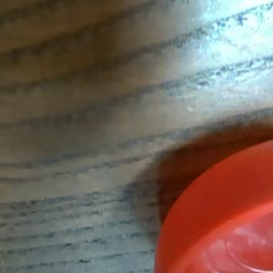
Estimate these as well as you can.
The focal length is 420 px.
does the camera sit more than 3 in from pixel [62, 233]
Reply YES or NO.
YES.
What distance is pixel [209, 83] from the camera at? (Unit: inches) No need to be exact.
4 in.
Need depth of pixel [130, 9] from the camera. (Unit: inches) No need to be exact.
3 in.
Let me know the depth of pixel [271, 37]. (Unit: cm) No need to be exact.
9 cm.
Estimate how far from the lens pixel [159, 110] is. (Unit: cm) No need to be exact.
10 cm.
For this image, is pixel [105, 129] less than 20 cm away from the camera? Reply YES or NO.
YES.
